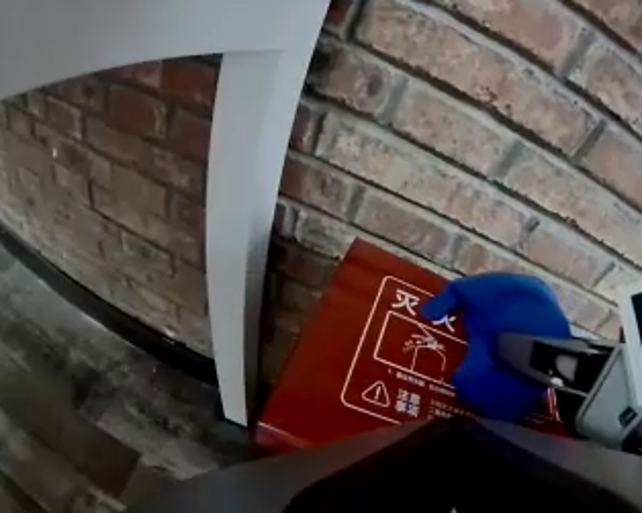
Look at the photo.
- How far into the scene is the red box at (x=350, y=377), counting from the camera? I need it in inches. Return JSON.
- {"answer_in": 8.1}
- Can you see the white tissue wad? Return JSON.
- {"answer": false}
